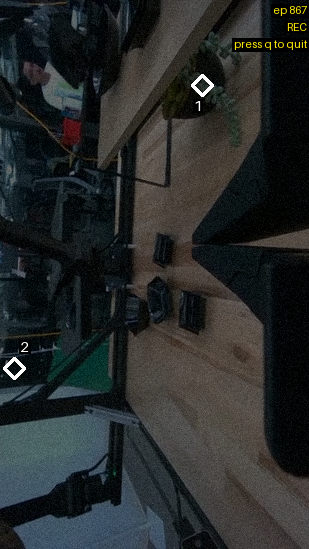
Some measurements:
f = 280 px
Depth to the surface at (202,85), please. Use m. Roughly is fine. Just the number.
0.4
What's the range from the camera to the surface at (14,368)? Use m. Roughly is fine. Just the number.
3.4
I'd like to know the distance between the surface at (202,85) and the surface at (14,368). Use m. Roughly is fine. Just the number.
3.8
